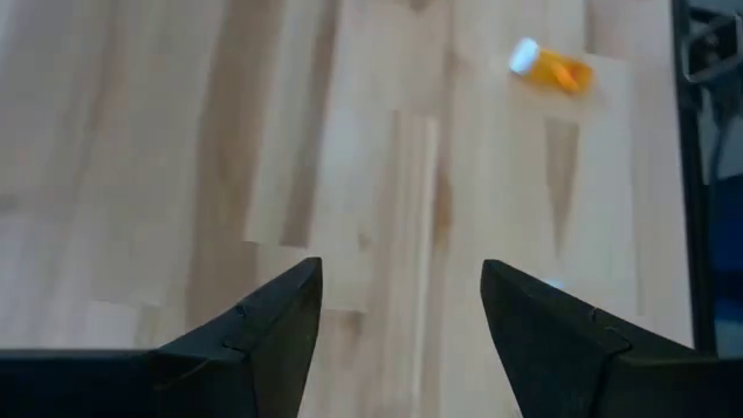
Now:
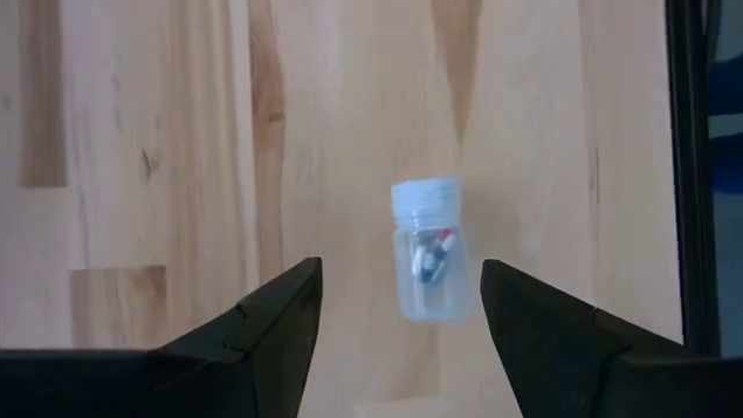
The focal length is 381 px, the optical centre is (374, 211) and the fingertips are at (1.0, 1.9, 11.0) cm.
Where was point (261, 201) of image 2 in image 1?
[431, 279]
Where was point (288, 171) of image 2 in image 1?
[450, 260]
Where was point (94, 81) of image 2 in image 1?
[336, 182]
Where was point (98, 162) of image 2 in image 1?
[331, 234]
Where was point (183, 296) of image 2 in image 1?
[372, 340]
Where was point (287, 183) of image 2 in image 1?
[449, 268]
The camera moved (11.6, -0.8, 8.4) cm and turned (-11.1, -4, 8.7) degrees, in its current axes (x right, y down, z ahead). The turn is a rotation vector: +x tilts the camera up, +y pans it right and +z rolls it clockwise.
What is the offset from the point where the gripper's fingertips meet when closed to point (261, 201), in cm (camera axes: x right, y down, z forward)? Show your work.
Match in image 1: (431, 279)
Lens distortion: small
Without the rotation = (431, 279) rotated by (11.1, 4, -8.7) degrees = (462, 194)
Disparity in x = 462 - 261 = 201 px
Pixels from centre = 462 - 374 = 88 px
Depth = (focal length * move right - pixels from centre * move ahead) / disparity = (381 * 11.6 - 88 * 8.4) / 201 = (4419.6 - 739.2) / 201 = 3680.4 / 201 = 18.3 cm
Right of the camera = (x - centre x) * depth / focal length = (261 - 374) * 18.3 / 381 = -5.4 cm
Down from the camera = (y - centre y) * depth / focal length = (201 - 211) * 18.3 / 381 = -0.5 cm
Offset = (right, down, depth) - fingertips = (-5.4, -0.5, 18.3) - (1.0, 1.9, 11.0) = (-6.4, -2.4, 7.3) cm
Is that point where the fingertips would close? no
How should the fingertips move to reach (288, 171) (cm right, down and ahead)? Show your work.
Match in image 1: (450, 260)
Lens distortion: small
Without the rotation = (450, 260) rotated by (11.1, 4, -8.7) degrees = (479, 172)
Disparity in x = 479 - 288 = 191 px
Pixels from centre = 479 - 374 = 105 px
Depth = (focal length * move right - pixels from centre * move ahead) / disparity = (381 * 11.6 - 105 * 8.4) / 191 = (4419.6 - 882) / 191 = 3537.6 / 191 = 18.5 cm
Right of the camera = (x - centre x) * depth / focal length = (288 - 374) * 18.5 / 381 = -4.2 cm
Down from the camera = (y - centre y) * depth / focal length = (171 - 211) * 18.5 / 381 = -1.9 cm
Offset = (right, down, depth) - fingertips = (-4.2, -1.9, 18.5) - (1.0, 1.9, 11.0) = (-5.2, -3.8, 7.5) cm
Is that point where the fingertips would close? no
